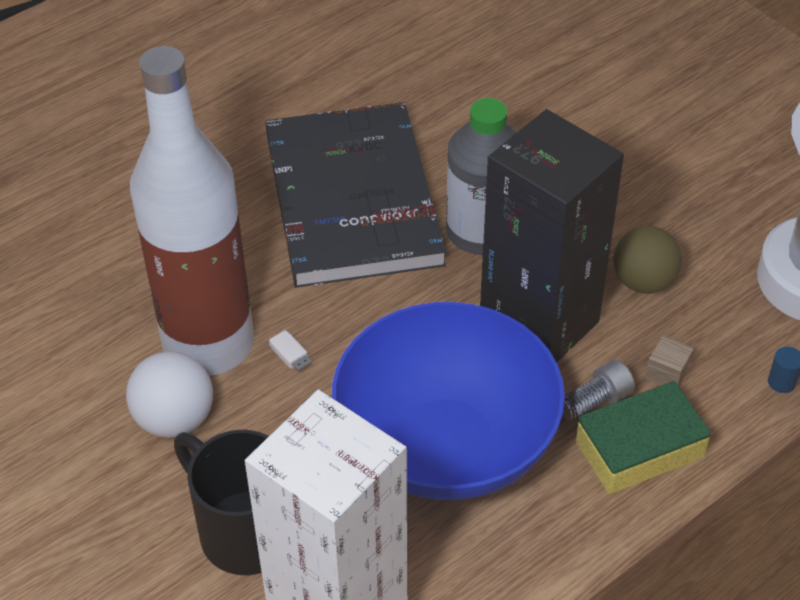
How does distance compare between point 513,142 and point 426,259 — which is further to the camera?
point 426,259

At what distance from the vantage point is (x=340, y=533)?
0.902 meters

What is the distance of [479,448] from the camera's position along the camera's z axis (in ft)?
3.857

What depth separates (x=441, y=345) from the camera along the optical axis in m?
1.212

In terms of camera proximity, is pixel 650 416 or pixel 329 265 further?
pixel 329 265

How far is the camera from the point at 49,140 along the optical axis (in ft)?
4.617

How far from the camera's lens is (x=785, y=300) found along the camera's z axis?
1251 millimetres

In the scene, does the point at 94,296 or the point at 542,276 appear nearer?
the point at 542,276

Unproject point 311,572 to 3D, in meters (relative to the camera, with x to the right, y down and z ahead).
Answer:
(-0.056, 0.172, 0.957)

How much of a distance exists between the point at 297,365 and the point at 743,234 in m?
0.411

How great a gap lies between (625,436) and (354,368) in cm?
21.4

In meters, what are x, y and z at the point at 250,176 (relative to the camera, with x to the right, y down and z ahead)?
(-0.136, -0.112, 1.375)

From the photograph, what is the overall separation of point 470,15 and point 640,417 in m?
0.534

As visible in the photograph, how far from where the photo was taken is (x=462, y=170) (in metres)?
1.243

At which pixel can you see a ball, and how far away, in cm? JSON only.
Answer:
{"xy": [647, 259], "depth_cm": 124.0}

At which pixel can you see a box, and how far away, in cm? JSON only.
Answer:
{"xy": [550, 229], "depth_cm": 111.0}

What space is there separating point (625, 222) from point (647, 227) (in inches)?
3.05

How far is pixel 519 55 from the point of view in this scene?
1480 mm

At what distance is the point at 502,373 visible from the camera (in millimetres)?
1202
